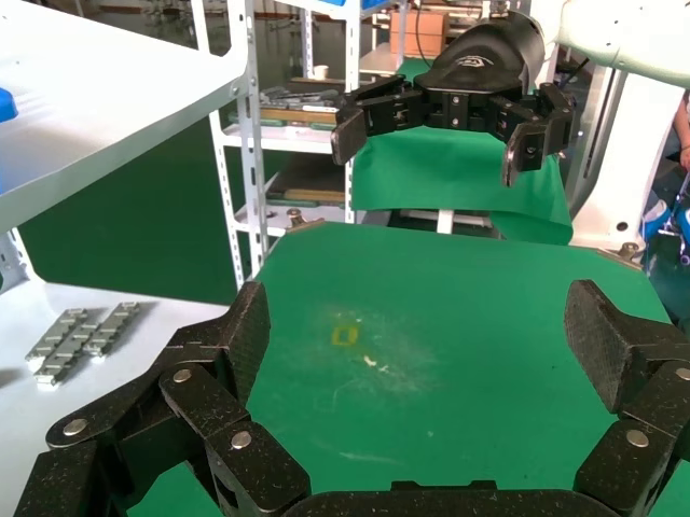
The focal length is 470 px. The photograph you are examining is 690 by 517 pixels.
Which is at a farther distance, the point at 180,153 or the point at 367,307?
the point at 180,153

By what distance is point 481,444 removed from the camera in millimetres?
449

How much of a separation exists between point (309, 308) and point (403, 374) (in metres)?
0.164

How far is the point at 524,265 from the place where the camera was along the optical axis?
736mm

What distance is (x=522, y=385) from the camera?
0.514 metres

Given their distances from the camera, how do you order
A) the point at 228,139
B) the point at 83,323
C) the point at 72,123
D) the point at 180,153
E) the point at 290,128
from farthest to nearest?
the point at 180,153
the point at 290,128
the point at 228,139
the point at 83,323
the point at 72,123

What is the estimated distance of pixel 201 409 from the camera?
0.099m

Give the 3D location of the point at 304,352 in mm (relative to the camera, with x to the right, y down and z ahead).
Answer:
(-46, 111, 555)

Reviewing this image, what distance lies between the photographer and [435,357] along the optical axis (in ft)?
1.808

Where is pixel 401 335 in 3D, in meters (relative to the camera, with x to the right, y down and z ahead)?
(0.072, 0.096, 0.583)

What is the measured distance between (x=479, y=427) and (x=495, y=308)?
0.695 feet

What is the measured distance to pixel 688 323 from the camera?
195.7cm

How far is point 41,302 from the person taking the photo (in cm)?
81.5

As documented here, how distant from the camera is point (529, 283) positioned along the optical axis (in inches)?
27.20

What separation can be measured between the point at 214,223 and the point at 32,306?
1.707 meters

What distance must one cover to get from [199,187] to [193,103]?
2.389 meters

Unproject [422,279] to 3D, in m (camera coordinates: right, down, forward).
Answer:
(0.115, 0.031, 0.690)

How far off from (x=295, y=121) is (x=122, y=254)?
1004mm

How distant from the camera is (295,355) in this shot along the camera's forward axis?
1.807 ft

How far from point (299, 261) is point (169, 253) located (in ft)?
5.552

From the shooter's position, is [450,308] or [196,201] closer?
[450,308]

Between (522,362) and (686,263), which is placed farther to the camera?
(686,263)

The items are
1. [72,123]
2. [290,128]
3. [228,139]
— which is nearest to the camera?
[72,123]
